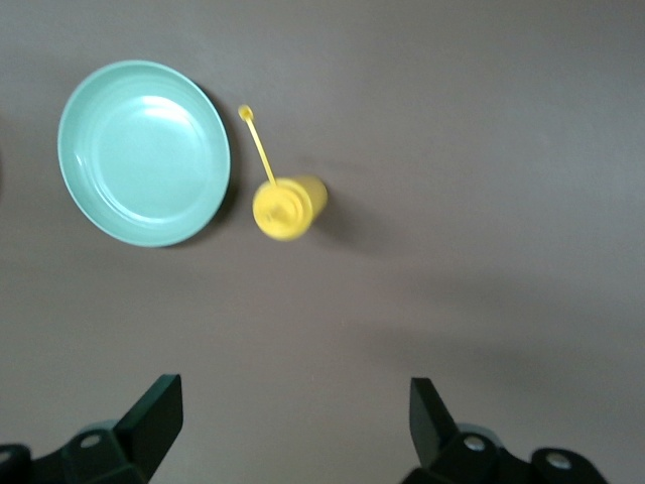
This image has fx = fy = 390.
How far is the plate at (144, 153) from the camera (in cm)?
42.2
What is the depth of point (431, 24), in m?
0.40
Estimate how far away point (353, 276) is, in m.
0.45
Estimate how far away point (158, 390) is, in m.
0.13
